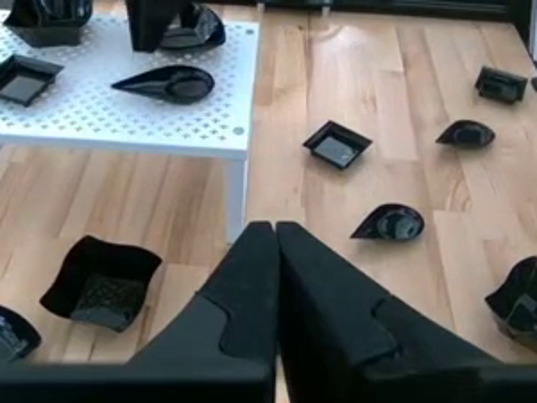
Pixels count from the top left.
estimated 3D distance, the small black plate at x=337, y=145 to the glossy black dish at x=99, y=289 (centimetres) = 33.0
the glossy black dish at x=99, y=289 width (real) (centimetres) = 8.4
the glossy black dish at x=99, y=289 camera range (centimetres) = 53.1
